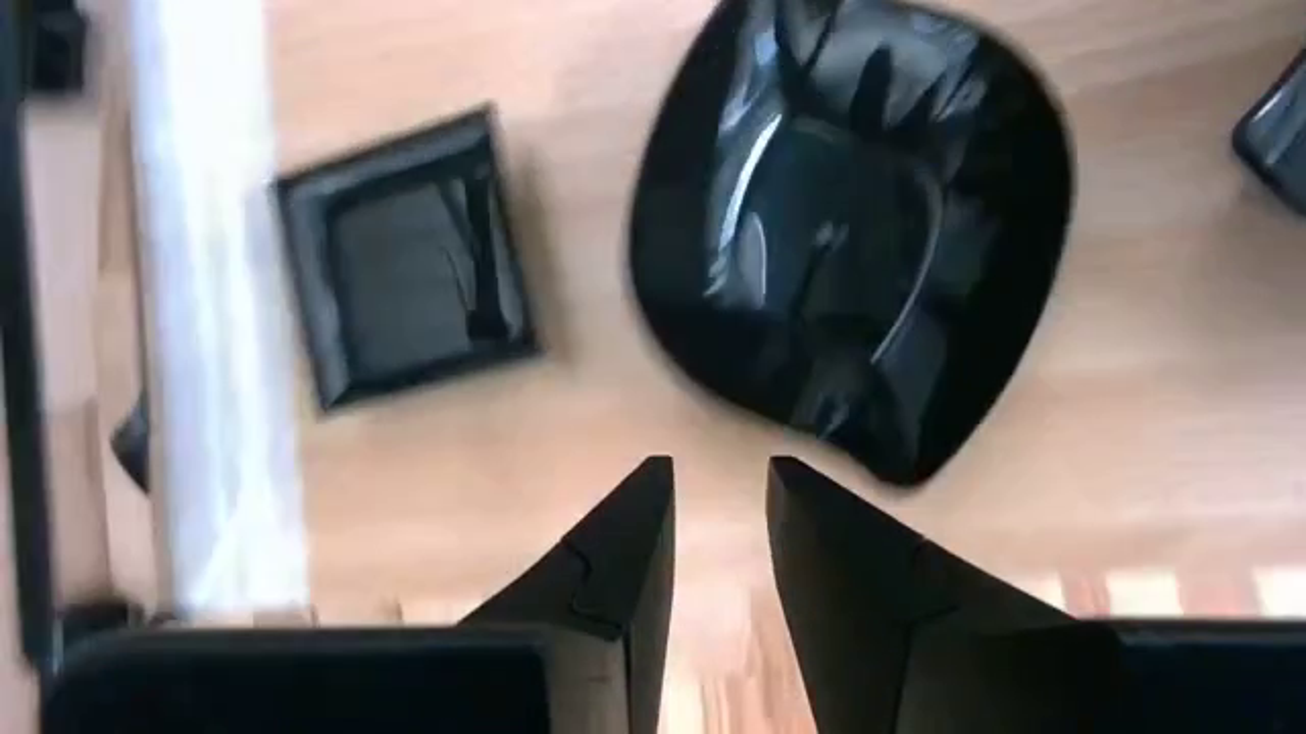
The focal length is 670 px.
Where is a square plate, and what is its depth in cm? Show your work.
Location: (405, 257)
Opposite edges: (375, 145), (434, 380)
Apparent size = sqrt((434 - 375)^2 + (380 - 145)^2) = 242 px
Actual size: about 6.3 cm
Distance from the camera = focal length * actual size / apparent size = 670 * 6.3 / 242 = 17.4 cm
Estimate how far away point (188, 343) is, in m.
0.183
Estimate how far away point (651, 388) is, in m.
0.159
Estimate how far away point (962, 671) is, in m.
0.050
